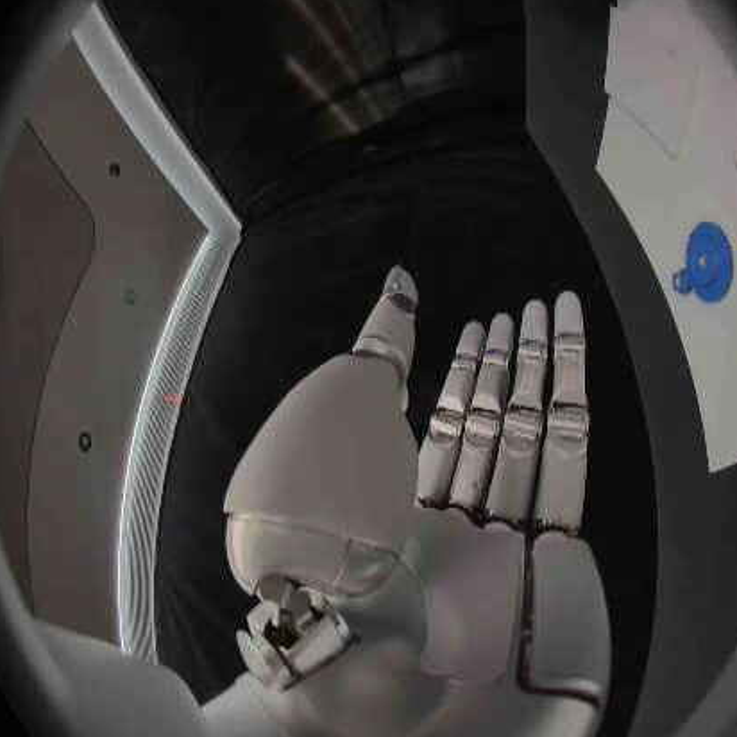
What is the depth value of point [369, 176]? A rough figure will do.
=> Around 111 cm.
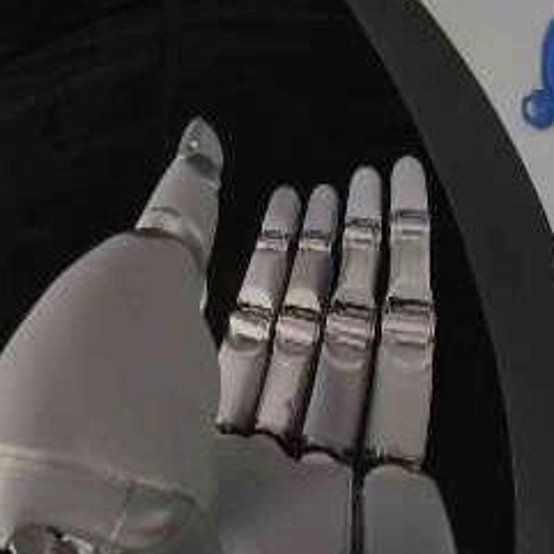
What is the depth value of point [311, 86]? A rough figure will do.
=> Around 76 cm.
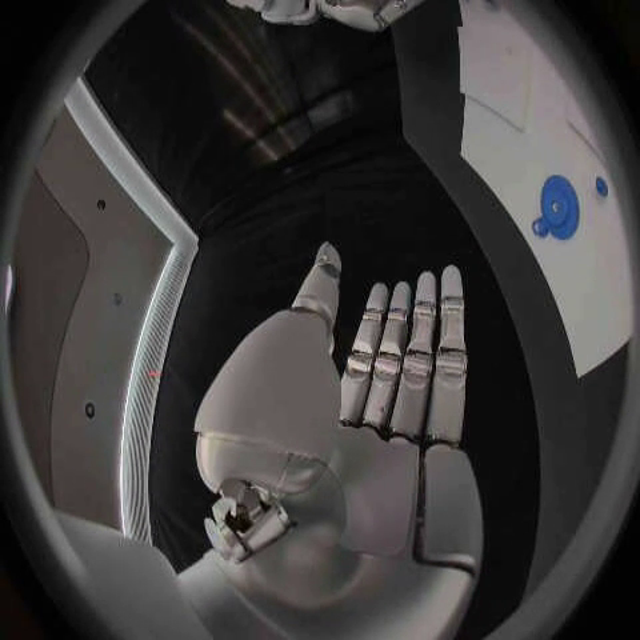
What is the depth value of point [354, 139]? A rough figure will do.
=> Around 89 cm.
